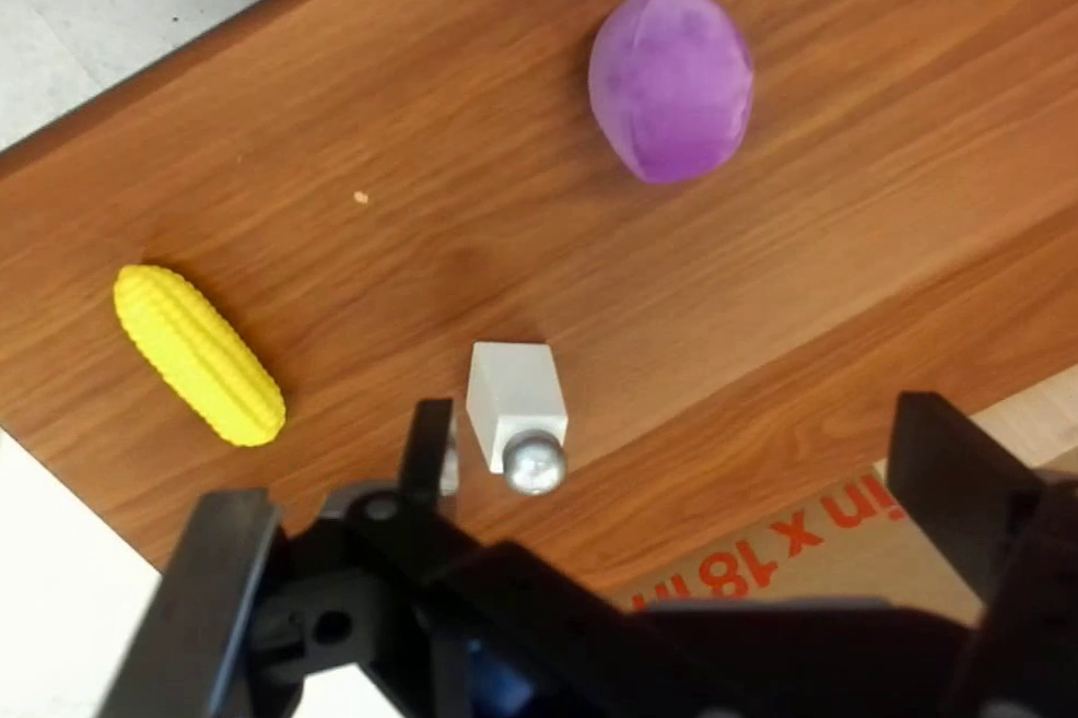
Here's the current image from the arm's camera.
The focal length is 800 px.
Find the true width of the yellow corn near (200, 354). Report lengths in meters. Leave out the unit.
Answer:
0.032
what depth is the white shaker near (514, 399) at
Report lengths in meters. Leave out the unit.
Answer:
0.326
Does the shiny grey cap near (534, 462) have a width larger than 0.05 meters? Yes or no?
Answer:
no
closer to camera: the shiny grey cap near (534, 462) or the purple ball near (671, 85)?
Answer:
purple ball
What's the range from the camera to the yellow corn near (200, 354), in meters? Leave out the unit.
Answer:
0.313
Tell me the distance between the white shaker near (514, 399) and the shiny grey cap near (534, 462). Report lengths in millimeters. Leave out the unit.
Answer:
29
